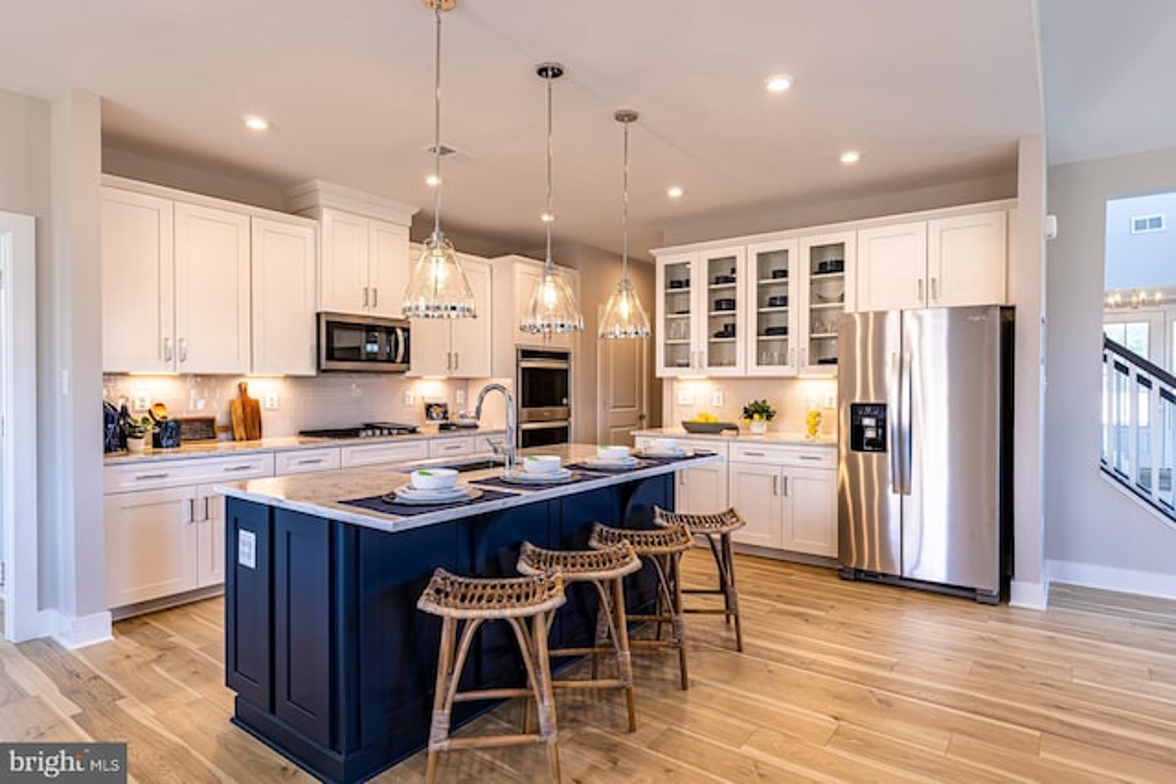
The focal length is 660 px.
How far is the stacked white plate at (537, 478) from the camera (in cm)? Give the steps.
Edges: (501, 478), (573, 477)
Actual size ≈ 29.1 cm
Size in the image = √((573 - 501)² + (478 - 477)²) = 72 px
Depth = focal length · actual size / size in the image = 660 · 29.1 / 72 = 266.8 cm
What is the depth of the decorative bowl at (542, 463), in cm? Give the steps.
Edges: (523, 464), (561, 464)
Actual size ≈ 16.0 cm
Size in the image = 561 - 523 = 38 px
Depth = focal length · actual size / size in the image = 660 · 16.0 / 38 = 277.9 cm
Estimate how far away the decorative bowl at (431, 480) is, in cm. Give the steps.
Edges: (410, 479), (457, 479)
Actual size ≈ 16.0 cm
Size in the image = 457 - 410 = 47 px
Depth = focal length · actual size / size in the image = 660 · 16.0 / 47 = 224.7 cm
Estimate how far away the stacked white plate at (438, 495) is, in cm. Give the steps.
Edges: (385, 494), (480, 496)
Actual size ≈ 31.7 cm
Size in the image = √((480 - 385)² + (496 - 494)²) = 95 px
Depth = focal length · actual size / size in the image = 660 · 31.7 / 95 = 220.2 cm
